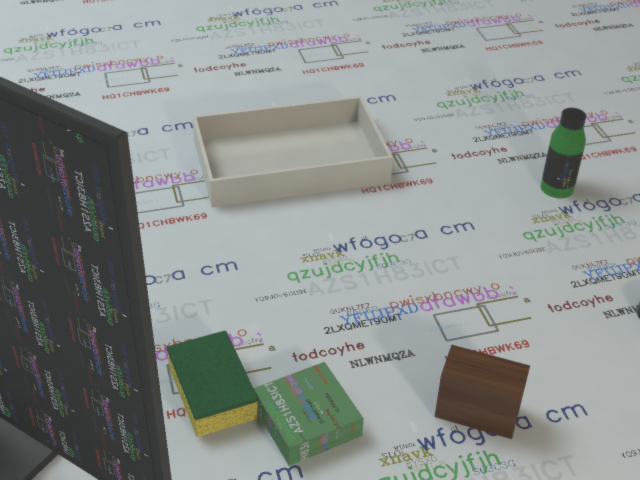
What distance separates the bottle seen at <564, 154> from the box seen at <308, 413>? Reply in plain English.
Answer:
Roughly 0.491 m in a straight line.
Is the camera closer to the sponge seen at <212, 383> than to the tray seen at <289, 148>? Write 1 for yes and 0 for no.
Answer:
1
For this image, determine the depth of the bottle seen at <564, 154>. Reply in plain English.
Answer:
The depth is 1.205 m.
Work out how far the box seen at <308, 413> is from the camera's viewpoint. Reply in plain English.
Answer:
Estimated at 0.941 m.
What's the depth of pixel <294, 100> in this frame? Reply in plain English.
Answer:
Looks like 1.406 m.
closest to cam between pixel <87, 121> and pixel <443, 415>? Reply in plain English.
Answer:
Pixel <87, 121>.
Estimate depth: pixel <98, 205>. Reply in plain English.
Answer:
Somewhere near 0.564 m.
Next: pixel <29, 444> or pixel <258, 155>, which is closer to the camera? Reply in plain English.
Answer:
Looks like pixel <29, 444>.
